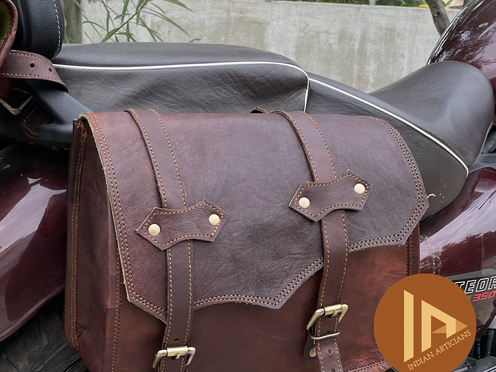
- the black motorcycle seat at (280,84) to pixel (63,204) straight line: 11.3 inches.
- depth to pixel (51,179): 43.5 inches.
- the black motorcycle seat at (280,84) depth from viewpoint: 46.3 inches.
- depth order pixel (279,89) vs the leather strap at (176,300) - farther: Pixel (279,89).
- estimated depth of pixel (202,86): 45.3 inches.
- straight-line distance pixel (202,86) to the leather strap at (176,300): 10.9 inches.
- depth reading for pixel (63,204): 43.3 inches.
